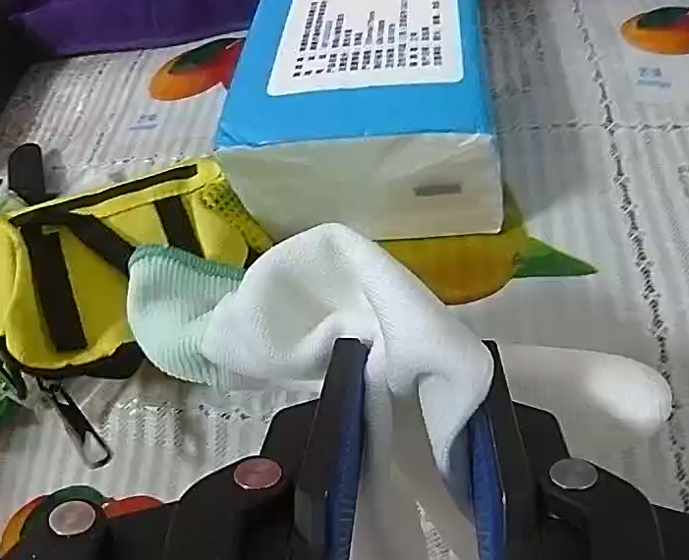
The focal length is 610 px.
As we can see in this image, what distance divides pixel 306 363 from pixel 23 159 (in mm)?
224

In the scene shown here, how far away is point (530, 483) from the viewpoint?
7.8 cm

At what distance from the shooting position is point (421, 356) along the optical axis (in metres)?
0.106

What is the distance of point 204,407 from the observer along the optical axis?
198 millimetres

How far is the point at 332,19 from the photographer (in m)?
0.203

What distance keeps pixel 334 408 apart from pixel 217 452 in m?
0.105

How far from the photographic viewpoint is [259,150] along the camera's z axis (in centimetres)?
18.2

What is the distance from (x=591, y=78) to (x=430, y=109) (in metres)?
0.112

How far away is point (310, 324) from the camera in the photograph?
131mm

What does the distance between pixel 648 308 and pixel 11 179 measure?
28.4 centimetres

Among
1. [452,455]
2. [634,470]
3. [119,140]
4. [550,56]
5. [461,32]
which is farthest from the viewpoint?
[119,140]

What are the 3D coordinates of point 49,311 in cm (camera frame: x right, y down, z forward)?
(-9.4, 1.2, 17.8)

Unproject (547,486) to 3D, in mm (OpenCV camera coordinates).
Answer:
(27, 29, 76)

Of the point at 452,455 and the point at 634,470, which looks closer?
the point at 452,455

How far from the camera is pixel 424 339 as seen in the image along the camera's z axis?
10.5 centimetres

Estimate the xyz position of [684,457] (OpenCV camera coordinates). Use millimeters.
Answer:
(98, 55, 153)

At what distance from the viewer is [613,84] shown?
0.768 feet

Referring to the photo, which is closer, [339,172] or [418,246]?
[339,172]

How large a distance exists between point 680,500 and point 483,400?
97 millimetres

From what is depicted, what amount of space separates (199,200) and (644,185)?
0.534 feet

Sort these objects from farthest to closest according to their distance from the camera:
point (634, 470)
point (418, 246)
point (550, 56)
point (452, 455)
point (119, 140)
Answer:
point (119, 140), point (550, 56), point (418, 246), point (634, 470), point (452, 455)

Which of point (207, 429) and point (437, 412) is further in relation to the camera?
point (207, 429)

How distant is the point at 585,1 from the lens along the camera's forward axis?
266 millimetres
